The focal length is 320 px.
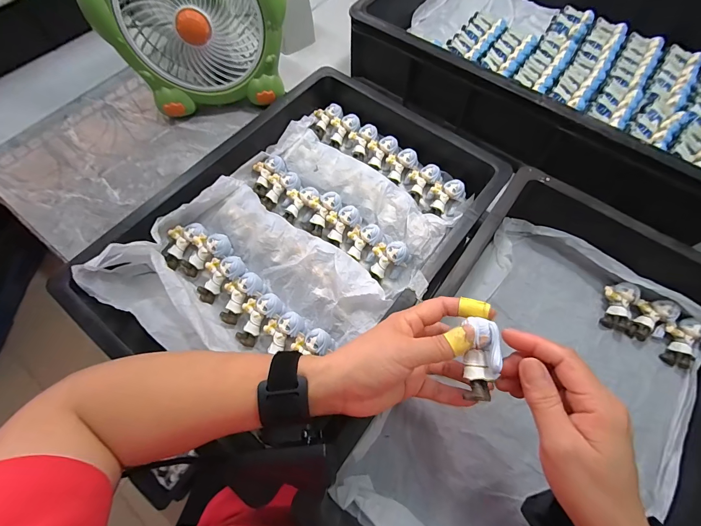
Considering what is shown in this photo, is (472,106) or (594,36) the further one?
(594,36)

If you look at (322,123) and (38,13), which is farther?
(38,13)

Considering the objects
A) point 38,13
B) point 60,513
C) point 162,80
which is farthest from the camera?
point 38,13

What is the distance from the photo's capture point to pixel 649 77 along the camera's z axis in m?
0.526

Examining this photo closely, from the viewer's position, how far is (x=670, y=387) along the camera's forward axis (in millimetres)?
371

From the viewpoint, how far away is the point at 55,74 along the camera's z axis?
0.698 metres

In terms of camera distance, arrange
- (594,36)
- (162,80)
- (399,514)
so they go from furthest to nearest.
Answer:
(594,36), (162,80), (399,514)

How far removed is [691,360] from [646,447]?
11.6 cm

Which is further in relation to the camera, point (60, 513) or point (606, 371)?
point (606, 371)

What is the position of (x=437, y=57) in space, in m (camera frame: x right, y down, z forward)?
(0.122, -0.289, 0.457)

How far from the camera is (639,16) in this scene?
0.557m

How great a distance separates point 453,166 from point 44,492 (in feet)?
1.652

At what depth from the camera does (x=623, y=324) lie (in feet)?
1.300

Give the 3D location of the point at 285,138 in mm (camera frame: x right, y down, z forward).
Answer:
(-92, -177, 460)

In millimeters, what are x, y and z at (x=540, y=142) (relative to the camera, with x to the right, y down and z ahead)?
(261, -166, 447)

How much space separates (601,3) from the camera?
0.576 meters

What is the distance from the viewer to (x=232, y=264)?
1.249 feet

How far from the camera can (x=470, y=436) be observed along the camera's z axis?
351 millimetres

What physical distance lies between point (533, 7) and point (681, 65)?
268mm

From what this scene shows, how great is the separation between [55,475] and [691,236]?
68.2cm

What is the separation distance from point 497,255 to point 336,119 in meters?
0.302

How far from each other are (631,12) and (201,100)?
29.48 inches

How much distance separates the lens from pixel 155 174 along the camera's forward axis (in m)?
0.520
